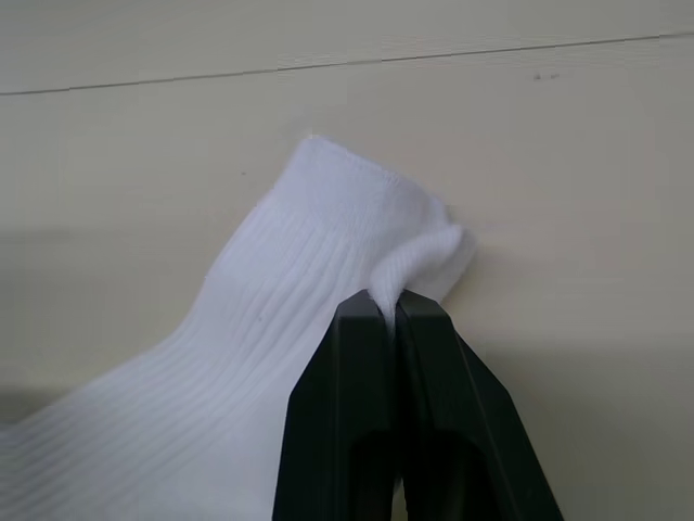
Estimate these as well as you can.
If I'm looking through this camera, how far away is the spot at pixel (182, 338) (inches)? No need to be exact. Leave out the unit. 5
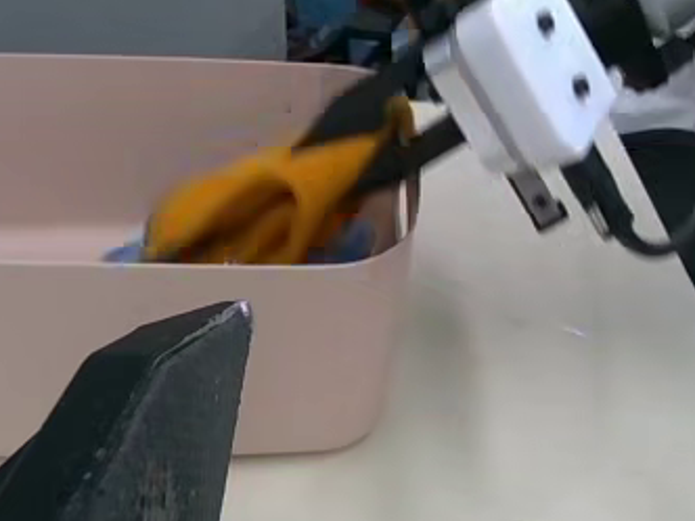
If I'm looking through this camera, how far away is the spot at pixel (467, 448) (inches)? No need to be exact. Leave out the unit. 13
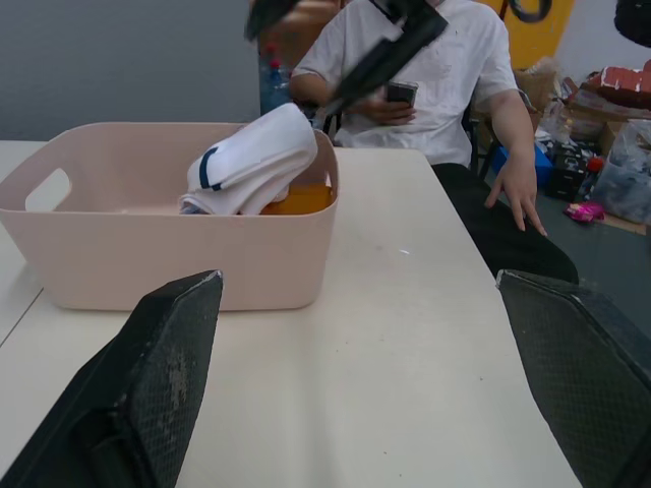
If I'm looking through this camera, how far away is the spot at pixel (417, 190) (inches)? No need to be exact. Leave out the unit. 20
